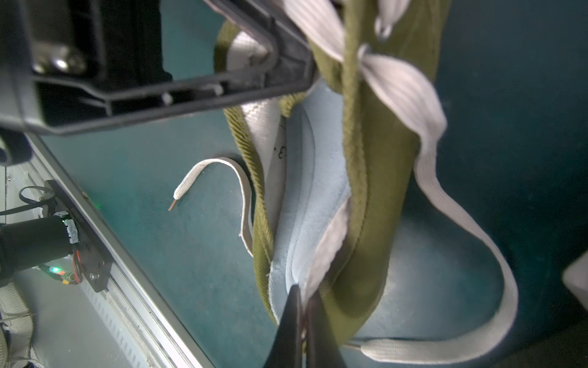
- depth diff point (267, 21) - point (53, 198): -10.9 in
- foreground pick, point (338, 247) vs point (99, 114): Point (99, 114)
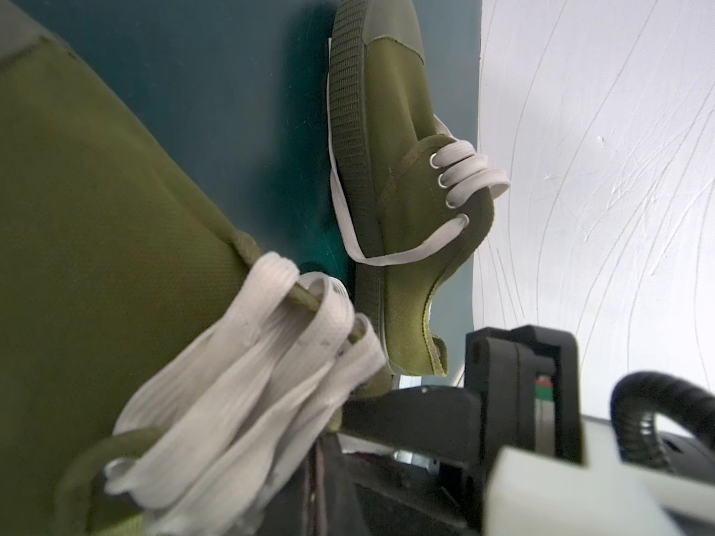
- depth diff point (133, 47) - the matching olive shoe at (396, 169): -3.7 in
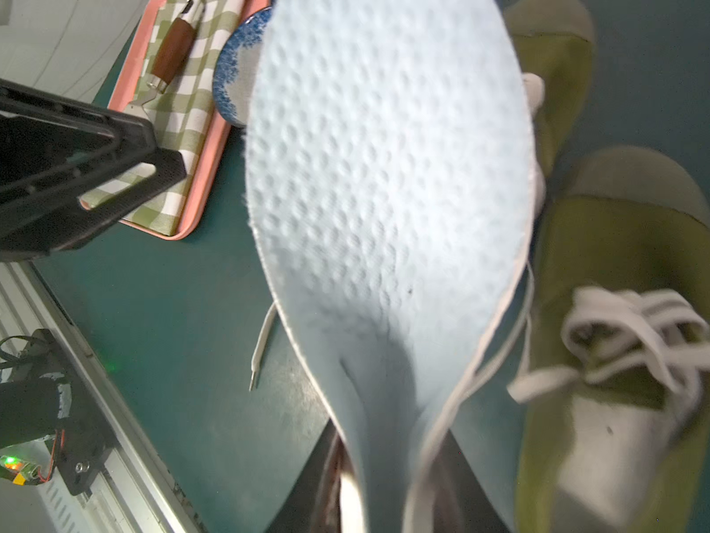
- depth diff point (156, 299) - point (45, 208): 9.5 in
